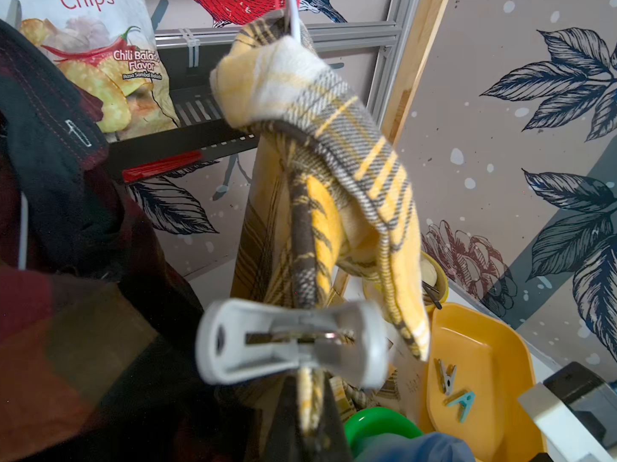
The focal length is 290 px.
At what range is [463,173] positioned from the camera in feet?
2.092

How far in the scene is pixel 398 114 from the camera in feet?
1.077

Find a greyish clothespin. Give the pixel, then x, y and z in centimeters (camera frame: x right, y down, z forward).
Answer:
[448,376], at (25.1, 24.4, 52.8)

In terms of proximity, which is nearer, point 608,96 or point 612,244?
point 608,96

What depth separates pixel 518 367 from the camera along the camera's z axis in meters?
0.515

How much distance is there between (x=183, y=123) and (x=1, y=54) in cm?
19.7

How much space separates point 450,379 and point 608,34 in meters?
0.545

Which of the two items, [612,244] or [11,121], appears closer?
[11,121]

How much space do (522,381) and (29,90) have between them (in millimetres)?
685

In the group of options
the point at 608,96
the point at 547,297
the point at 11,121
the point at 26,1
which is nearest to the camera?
the point at 11,121

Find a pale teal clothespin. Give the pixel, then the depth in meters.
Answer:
(462, 402), 0.496 meters

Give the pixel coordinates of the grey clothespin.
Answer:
(290, 347)

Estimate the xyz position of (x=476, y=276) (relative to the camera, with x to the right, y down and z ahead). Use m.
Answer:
(0.404, 0.102, 0.708)

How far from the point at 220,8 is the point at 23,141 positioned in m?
0.364

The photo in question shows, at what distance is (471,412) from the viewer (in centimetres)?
49.2

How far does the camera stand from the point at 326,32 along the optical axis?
512 millimetres

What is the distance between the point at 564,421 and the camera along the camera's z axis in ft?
0.559

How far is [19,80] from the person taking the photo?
0.147m

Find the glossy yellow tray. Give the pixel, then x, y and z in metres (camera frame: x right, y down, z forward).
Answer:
[479, 351], at (0.329, 0.218, 0.568)

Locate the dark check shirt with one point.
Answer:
(3, 307)

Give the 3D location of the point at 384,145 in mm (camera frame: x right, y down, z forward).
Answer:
(26, -28, 100)

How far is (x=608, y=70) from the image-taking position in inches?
16.81
